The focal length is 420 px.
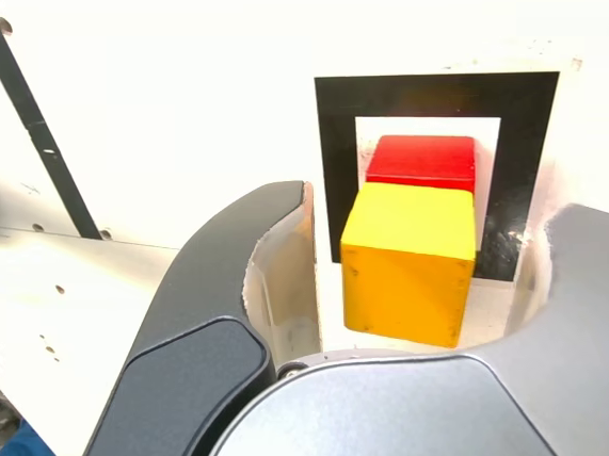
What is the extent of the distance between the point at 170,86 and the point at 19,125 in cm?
11.9

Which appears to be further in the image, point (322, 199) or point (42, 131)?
point (42, 131)

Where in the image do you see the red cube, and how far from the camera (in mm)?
[423,162], 163 mm

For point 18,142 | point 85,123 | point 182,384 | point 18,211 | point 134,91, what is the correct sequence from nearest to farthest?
point 182,384
point 134,91
point 85,123
point 18,142
point 18,211

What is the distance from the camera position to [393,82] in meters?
0.176

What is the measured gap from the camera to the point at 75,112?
0.238 meters

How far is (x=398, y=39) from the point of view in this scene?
0.544ft

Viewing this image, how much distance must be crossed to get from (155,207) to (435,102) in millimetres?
178

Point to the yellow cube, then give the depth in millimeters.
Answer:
(410, 249), 125 millimeters

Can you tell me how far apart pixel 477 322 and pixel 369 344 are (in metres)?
0.072

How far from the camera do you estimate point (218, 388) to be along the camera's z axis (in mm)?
64

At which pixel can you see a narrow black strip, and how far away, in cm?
[23, 108], 24.8 cm

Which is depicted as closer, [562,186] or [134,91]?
[562,186]

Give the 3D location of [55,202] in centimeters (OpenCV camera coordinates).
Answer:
(-17.3, -1.7, 29.0)

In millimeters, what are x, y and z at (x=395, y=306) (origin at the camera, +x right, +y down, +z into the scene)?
(30, 26, 137)

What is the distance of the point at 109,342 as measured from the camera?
0.383m

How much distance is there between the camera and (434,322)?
13.6cm

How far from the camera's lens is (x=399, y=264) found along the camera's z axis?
128mm

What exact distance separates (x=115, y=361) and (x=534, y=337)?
16.42 inches

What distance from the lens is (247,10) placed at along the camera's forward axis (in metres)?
0.177
